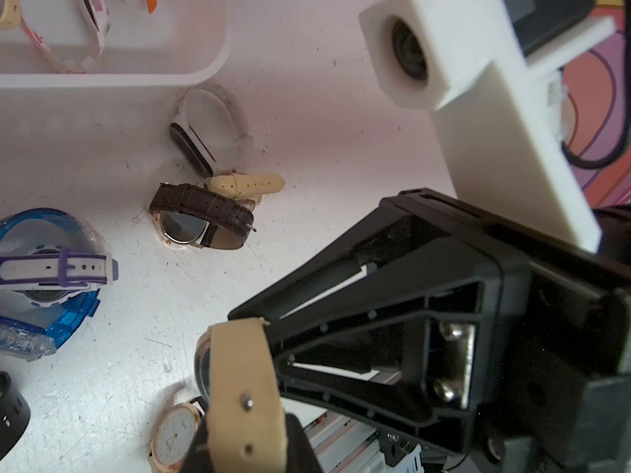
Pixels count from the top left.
(1) Where along the depth axis is the pink watch located at 89,5, counting from the camera?
1: 68.4 centimetres
2: 18.9 centimetres
3: 130.2 centimetres
4: 35.9 centimetres
Solution: 2
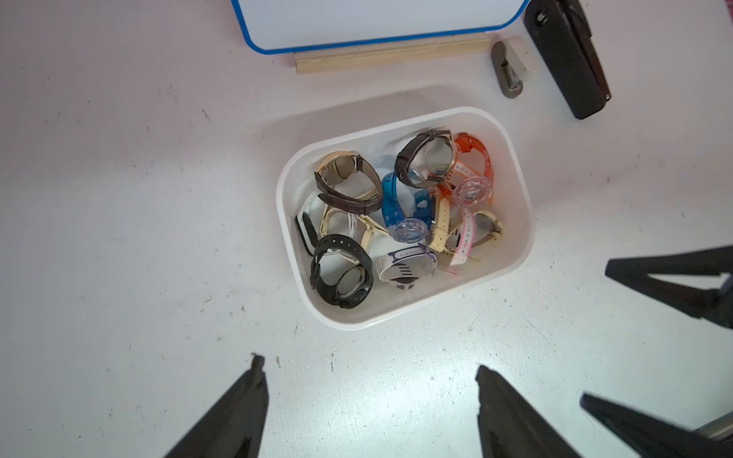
(2) Where along the depth axis is the point at 19,260, counting from the camera?
1: 28.2 centimetres
2: 18.8 centimetres
Solution: 1
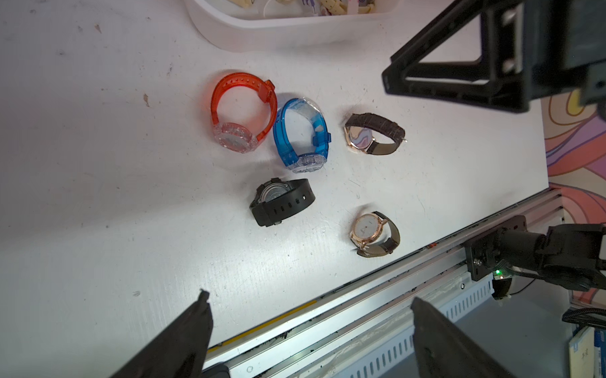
(3) Where along the depth axis is the point at 119,139, counting from the camera?
1: 20.1 centimetres
2: 141.2 centimetres
3: 73.8 centimetres
4: 38.5 centimetres
Solution: 1
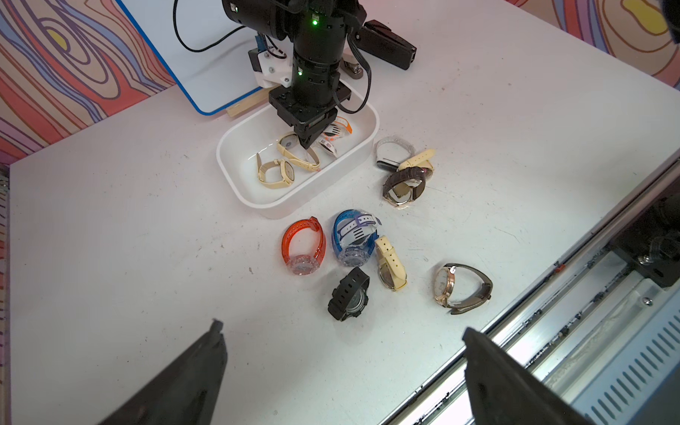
(4) Where along the depth axis is the storage box located at 291,208, counting from the camera?
1: 18.3 centimetres
2: 8.7 centimetres
3: 38.4 centimetres
4: 4.2 centimetres
Solution: 3
